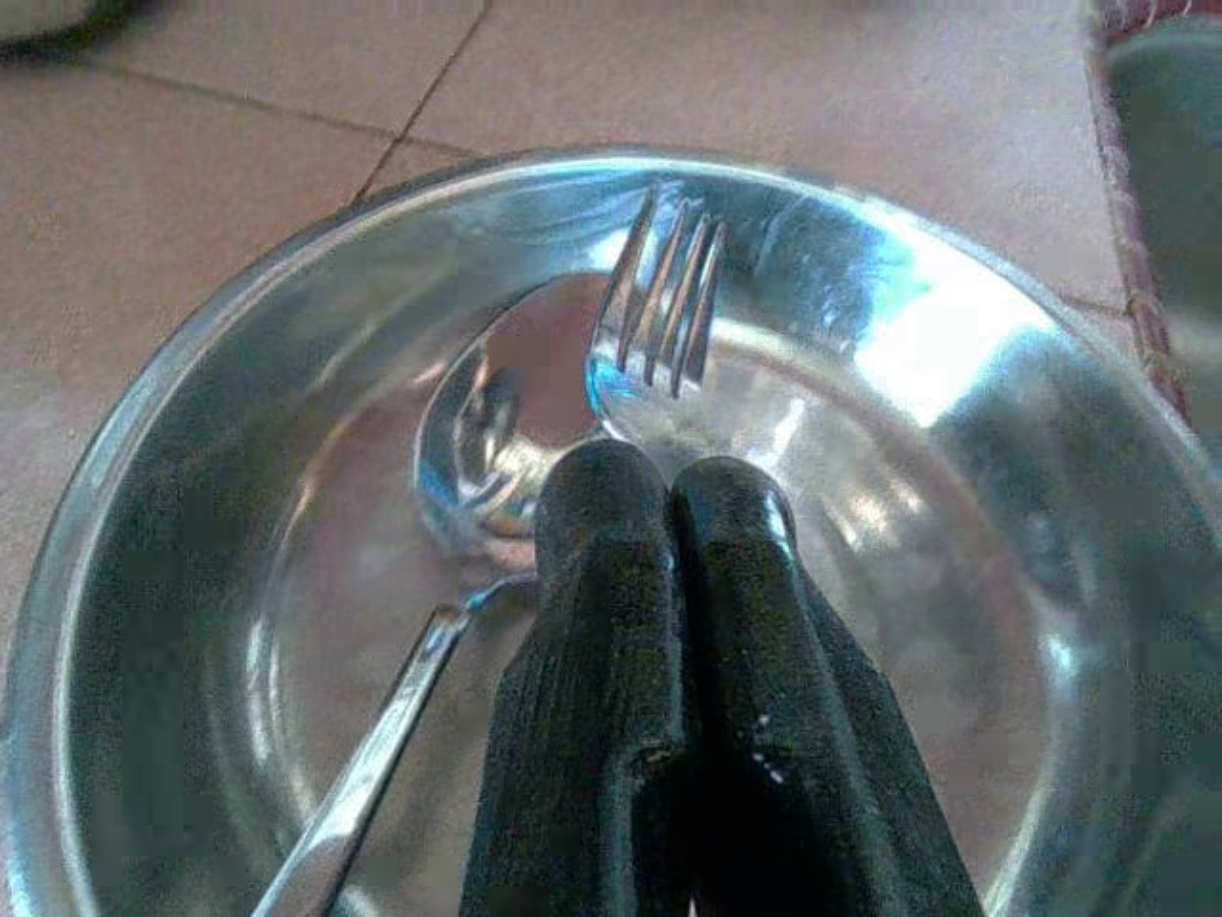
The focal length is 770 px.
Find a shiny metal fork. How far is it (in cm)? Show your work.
Pixel: (663, 325)
Opposite edges: (611, 275), (711, 306)
Apparent size = √((711 − 611)² + (306 − 275)²) = 105 px
True size ≈ 2.1 cm
Depth = focal length × true size / apparent size = 770 × 2.1 / 105 = 15.4 cm
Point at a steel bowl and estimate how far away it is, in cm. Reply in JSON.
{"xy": [1007, 511], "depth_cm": 14.9}
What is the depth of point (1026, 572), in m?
0.14
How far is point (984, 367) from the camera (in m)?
0.15
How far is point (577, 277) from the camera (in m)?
0.15
